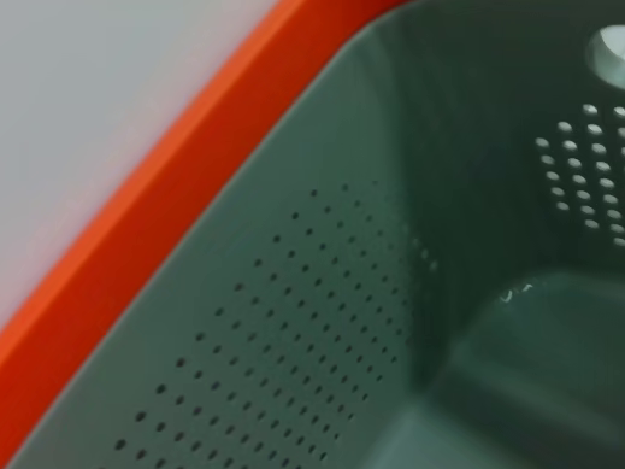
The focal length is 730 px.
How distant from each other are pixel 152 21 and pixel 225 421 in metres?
0.136

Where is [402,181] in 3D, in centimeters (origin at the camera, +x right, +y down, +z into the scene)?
(3.4, -2.0, 27.7)

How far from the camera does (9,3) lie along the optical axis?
0.173 metres

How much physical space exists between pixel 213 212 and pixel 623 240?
0.166 metres

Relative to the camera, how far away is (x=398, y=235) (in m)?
0.289

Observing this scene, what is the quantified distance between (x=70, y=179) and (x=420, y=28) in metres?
0.118

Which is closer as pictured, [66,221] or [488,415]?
[66,221]

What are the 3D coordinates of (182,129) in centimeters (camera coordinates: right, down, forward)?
(-3.7, -3.0, 21.2)

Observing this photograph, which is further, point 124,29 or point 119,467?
point 119,467

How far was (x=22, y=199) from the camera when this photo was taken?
19.2 centimetres

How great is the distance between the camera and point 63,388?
207 millimetres

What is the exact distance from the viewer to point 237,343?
0.813ft

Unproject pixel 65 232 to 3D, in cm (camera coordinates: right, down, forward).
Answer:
(-6.7, -0.1, 20.3)

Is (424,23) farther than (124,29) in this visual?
Yes

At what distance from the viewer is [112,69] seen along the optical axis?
0.196 m

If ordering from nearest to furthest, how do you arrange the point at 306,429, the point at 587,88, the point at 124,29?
the point at 124,29 < the point at 587,88 < the point at 306,429

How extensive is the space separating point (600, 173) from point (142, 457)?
18.0 centimetres

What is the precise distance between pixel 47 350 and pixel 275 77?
10.1cm

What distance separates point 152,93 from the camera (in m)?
0.207

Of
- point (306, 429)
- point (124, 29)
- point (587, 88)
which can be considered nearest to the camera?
point (124, 29)

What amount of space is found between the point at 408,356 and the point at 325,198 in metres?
0.102

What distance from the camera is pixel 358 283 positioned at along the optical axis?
11.13 inches

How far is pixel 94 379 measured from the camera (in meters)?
0.211
